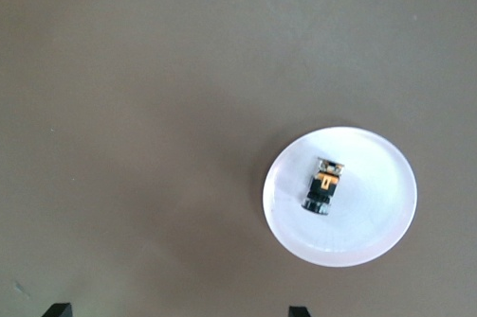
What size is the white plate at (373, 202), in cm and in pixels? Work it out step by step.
Actual size ≈ 18.7 cm
Opposite edges: (263, 196), (416, 196)
Apparent size = 416 - 263 = 153 px
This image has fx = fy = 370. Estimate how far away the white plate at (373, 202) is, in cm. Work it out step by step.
Depth = focal length * actual size / apparent size = 370 * 18.7 / 153 = 45.2 cm
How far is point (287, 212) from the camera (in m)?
0.49
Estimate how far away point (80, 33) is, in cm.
49.3
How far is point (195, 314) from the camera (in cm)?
57.5
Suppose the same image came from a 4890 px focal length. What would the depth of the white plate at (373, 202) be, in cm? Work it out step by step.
Depth = focal length * actual size / apparent size = 4890 * 18.7 / 153 = 597.7 cm
